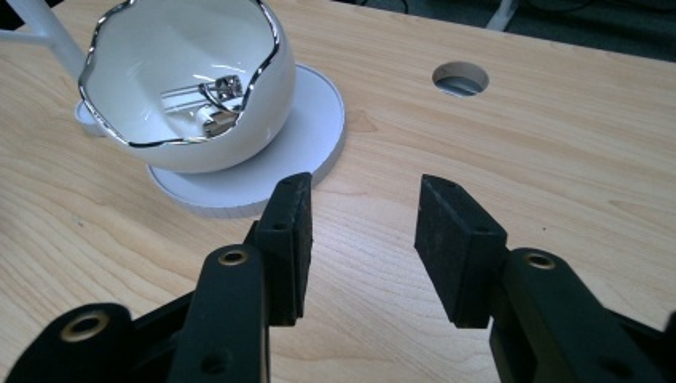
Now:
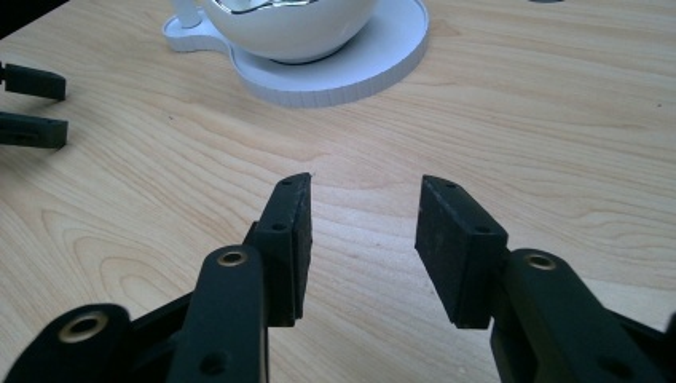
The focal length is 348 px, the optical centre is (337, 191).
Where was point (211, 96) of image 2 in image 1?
[124, 197]
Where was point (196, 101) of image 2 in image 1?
[109, 203]
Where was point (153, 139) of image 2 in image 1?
[60, 253]
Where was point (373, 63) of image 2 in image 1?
[287, 172]
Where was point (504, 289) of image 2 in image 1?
on the gripper
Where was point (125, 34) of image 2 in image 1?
[37, 105]
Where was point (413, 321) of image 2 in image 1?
out of view
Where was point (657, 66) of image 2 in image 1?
[547, 181]
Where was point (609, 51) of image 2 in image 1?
[509, 160]
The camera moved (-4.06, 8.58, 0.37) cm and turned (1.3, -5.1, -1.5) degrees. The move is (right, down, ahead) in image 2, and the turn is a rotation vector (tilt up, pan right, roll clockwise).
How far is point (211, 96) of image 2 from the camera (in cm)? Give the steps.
Same point in image 1: (124, 197)
Lens distortion: small
With the camera's turn undone = (124, 197) rotated by (-1.3, 5.1, 1.5) degrees = (164, 200)
Parallax in y = 200 − 96 = 104 px
Pixels from centre = 200 − 191 = 9 px
Depth = (focal length × move down − pixels from centre × move ahead) ÷ parallax = (348 × 8.58 − 9 × 0.37) ÷ 104 = (2985.84 − 3.33) ÷ 104 = 2982.51 ÷ 104 = 28.7 cm
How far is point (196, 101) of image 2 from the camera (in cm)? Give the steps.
Same point in image 1: (109, 203)
Lens distortion: small
With the camera's turn undone = (109, 203) rotated by (-1.3, 5.1, 1.5) degrees = (150, 205)
Parallax in y = 205 − 101 = 104 px
Pixels from centre = 205 − 191 = 14 px
Depth = (focal length × move down − pixels from centre × move ahead) ÷ parallax = (348 × 8.58 − 14 × 0.37) ÷ 104 = (2985.84 − 5.18) ÷ 104 = 2980.66 ÷ 104 = 28.7 cm
